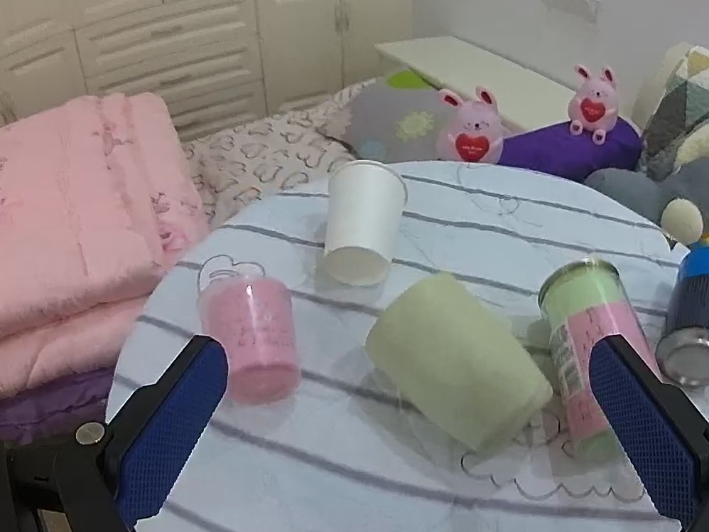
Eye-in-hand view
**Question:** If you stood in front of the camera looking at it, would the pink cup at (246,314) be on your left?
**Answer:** No.

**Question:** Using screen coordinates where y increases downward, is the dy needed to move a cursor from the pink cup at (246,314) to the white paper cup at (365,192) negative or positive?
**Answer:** Negative.

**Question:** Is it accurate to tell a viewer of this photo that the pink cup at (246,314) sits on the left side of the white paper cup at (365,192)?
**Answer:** Yes.

